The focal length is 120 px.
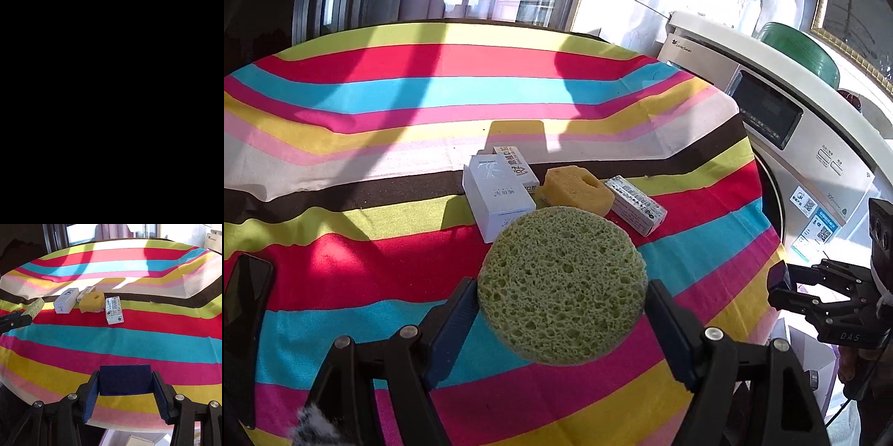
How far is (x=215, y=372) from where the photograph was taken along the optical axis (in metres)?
0.146

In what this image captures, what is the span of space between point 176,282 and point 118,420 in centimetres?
39.7

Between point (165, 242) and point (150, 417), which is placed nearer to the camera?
point (150, 417)

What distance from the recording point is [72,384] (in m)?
0.176

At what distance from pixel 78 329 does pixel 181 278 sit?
0.342 meters

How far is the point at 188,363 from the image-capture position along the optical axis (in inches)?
6.71

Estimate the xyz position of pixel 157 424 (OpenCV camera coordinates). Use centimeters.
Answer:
(5.6, 11.6, 12.0)

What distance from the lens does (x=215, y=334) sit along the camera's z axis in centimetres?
19.8

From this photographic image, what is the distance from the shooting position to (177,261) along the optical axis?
0.370 meters

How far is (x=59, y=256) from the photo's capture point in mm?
504

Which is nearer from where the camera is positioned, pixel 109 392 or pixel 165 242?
pixel 109 392

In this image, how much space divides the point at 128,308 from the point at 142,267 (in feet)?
0.871

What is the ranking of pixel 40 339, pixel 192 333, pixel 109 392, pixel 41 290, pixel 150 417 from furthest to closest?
pixel 41 290
pixel 40 339
pixel 192 333
pixel 150 417
pixel 109 392

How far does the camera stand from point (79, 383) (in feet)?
0.578

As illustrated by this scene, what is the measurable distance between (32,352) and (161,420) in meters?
0.273

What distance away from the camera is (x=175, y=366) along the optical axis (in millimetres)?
172

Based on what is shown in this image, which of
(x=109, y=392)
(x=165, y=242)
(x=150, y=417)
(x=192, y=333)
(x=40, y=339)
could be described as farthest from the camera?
(x=165, y=242)

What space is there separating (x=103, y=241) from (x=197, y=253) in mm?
393

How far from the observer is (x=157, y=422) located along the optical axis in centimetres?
12.1

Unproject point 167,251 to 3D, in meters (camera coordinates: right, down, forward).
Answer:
(0.220, -0.356, 0.390)

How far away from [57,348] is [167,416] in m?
0.225

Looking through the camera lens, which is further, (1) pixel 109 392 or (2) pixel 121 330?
(2) pixel 121 330

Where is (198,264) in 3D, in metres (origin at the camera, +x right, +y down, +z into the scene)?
(0.254, -0.221, 0.255)
